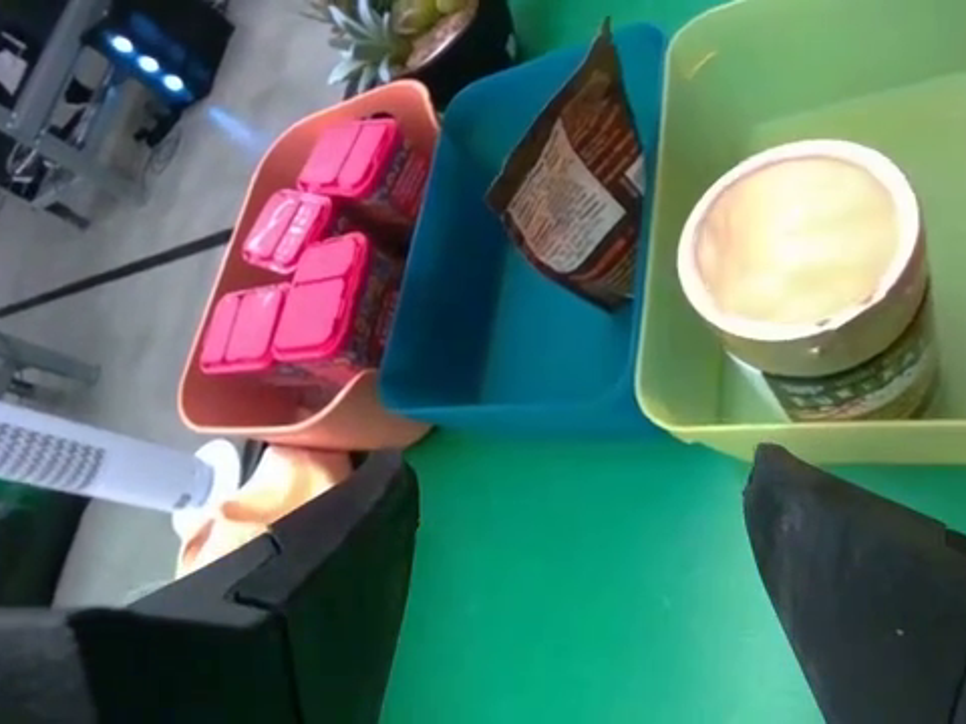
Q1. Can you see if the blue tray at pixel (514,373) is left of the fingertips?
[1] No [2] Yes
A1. 2

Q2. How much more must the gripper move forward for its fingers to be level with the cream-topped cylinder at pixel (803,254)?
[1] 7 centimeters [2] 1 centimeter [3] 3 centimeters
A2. 1

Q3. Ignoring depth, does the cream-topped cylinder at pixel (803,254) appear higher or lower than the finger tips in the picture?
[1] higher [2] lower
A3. 1

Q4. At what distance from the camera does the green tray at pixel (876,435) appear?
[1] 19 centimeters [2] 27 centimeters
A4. 1

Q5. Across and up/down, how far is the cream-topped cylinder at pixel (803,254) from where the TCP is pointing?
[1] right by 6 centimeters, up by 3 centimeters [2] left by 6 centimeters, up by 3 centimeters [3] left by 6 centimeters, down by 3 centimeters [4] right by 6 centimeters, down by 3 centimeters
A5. 1

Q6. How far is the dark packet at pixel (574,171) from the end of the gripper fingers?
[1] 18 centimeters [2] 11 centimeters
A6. 1

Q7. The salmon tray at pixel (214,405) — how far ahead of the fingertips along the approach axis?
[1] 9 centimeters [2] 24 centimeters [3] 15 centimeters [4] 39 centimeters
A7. 2

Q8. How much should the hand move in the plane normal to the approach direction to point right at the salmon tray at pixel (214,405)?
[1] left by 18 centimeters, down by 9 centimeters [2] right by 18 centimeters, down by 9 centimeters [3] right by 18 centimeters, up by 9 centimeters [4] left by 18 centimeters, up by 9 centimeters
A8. 1

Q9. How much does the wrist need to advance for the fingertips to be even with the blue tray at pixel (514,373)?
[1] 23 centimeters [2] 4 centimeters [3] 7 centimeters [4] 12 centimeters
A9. 1

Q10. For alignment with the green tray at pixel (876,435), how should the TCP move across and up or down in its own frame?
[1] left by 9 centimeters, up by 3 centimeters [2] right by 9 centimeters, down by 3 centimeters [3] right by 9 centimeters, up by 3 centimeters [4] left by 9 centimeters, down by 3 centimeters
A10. 2

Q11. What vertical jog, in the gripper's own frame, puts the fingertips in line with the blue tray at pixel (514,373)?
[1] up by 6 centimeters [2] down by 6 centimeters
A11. 2

